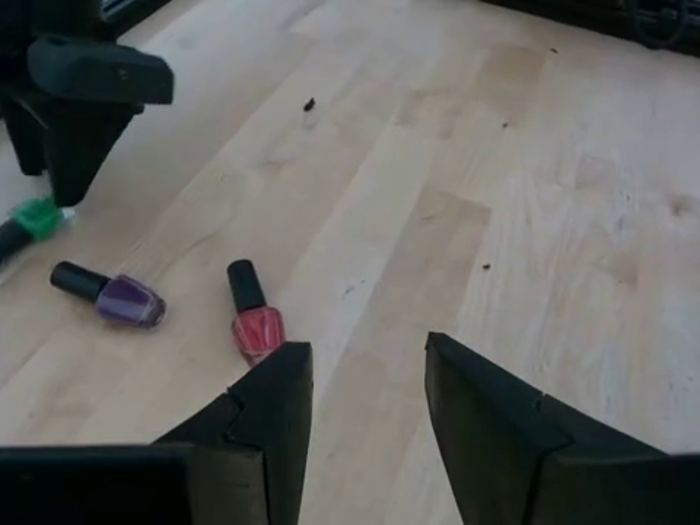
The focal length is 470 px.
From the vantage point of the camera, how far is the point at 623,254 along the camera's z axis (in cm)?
30.2

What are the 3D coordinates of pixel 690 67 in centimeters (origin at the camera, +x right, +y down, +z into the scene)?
(30.6, -17.5, 44.1)

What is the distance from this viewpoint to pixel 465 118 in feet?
1.216

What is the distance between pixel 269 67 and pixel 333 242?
0.190 m

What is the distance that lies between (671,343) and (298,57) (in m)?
0.339

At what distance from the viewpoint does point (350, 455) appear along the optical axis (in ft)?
0.703

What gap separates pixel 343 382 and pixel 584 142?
26.8 centimetres

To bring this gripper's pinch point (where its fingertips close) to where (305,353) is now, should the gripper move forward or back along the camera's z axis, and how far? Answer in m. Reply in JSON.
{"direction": "back", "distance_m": 0.019}

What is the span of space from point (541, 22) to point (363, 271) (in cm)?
35.7

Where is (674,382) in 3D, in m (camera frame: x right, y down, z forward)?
(0.169, 0.063, 0.253)

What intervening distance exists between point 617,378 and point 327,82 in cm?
29.1

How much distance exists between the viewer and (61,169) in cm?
24.0

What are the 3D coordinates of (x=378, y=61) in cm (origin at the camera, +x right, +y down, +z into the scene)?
(2.4, -17.1, 40.6)

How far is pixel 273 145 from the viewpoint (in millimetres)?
333

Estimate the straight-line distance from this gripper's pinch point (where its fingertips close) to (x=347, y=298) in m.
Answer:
0.155

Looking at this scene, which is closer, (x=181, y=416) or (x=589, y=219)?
(x=181, y=416)

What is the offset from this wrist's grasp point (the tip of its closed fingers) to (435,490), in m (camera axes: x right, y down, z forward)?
(0.034, 0.081, 0.100)

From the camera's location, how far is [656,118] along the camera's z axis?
0.390m

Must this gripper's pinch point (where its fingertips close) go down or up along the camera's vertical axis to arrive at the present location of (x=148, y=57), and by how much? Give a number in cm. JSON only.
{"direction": "up", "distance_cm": 11.8}

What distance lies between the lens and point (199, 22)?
0.421m

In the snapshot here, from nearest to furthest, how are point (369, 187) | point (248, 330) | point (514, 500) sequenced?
point (514, 500) < point (248, 330) < point (369, 187)

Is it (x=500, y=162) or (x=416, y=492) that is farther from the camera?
(x=500, y=162)

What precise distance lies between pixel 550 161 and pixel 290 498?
333 mm

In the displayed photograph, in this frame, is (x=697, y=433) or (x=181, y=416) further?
(x=697, y=433)

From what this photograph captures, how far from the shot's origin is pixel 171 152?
320mm

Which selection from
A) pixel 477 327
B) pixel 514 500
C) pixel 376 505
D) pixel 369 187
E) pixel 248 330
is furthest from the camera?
pixel 369 187

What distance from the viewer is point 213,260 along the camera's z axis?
271 mm
